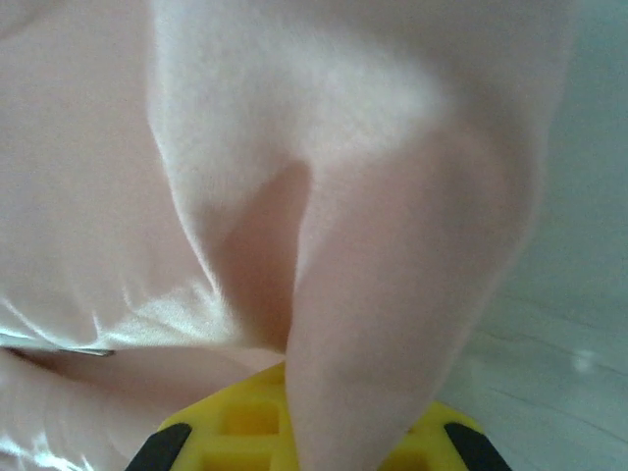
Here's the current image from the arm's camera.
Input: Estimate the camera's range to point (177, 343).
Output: Looks like 12.7 cm.
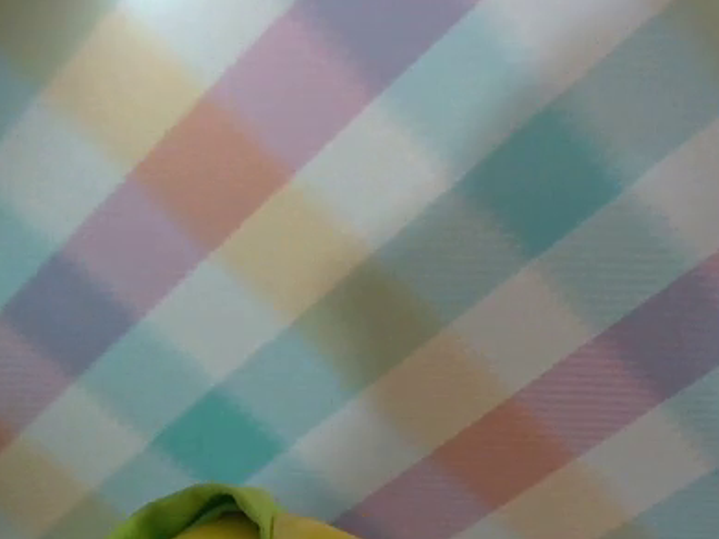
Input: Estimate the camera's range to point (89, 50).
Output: Looks like 49.7 cm.
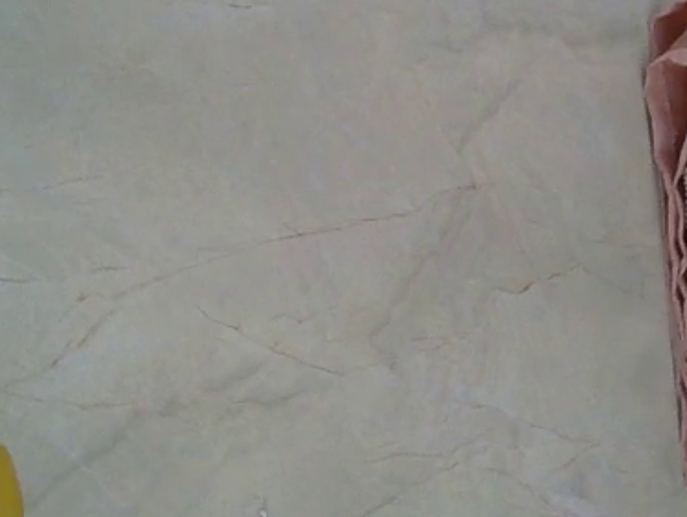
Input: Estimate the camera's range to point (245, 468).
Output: Looks like 22.7 cm.
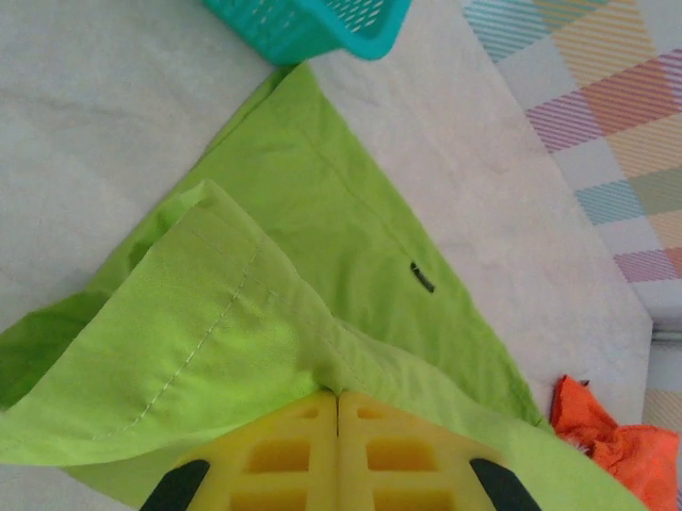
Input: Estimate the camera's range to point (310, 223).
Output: Looks like 34.2 cm.
